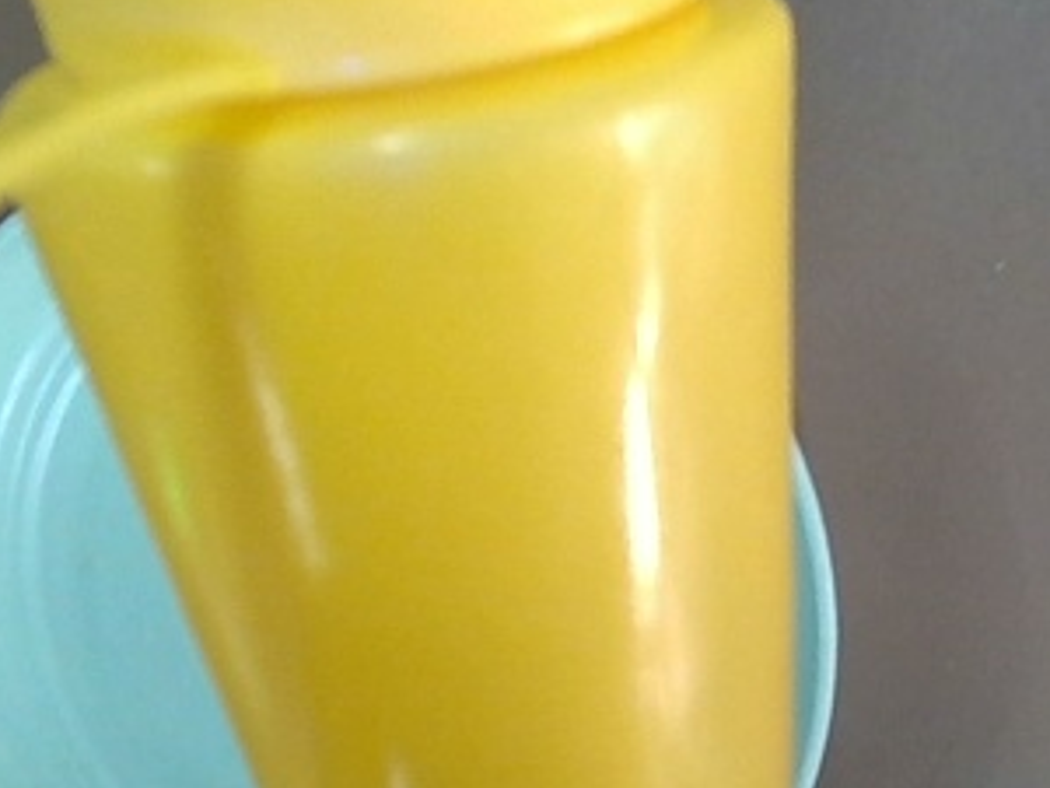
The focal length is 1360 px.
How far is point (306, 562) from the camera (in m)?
0.071
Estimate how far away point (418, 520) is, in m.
0.070
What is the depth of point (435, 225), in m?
0.064
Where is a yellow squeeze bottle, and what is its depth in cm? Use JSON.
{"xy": [432, 327], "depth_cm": 6.6}
